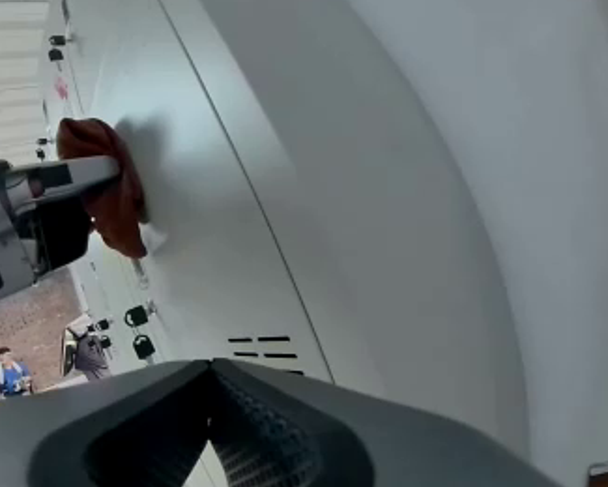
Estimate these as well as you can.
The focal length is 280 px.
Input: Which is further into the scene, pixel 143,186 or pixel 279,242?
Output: Pixel 143,186.
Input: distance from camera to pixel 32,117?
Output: 143.3 centimeters.
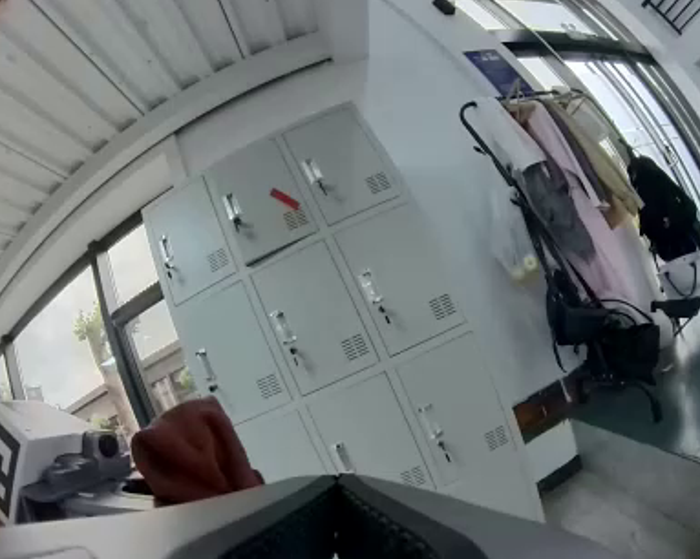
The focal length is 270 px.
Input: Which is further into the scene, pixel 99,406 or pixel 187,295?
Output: Pixel 99,406.
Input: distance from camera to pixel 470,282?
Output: 127.3 centimeters.
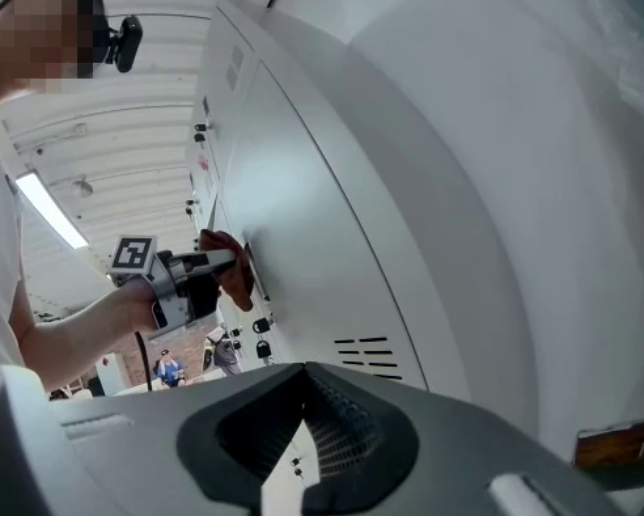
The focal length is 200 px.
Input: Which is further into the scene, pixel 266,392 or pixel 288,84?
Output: Pixel 288,84.
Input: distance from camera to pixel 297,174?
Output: 17.2 centimeters.
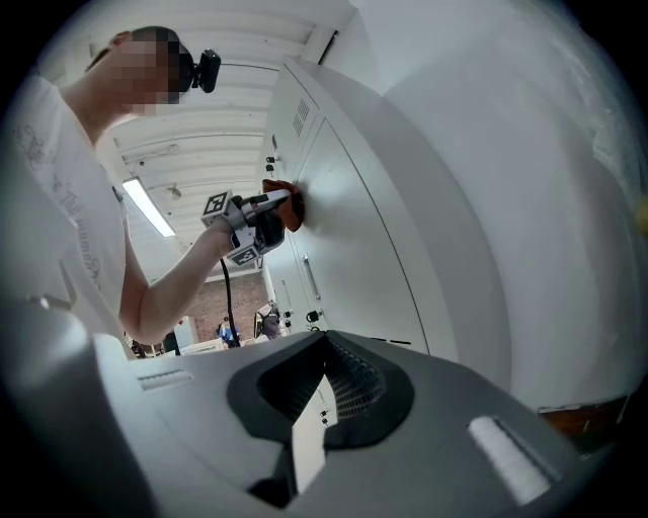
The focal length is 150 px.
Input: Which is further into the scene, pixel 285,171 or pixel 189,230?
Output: Pixel 189,230.
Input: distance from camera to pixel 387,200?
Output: 13.6 centimeters.
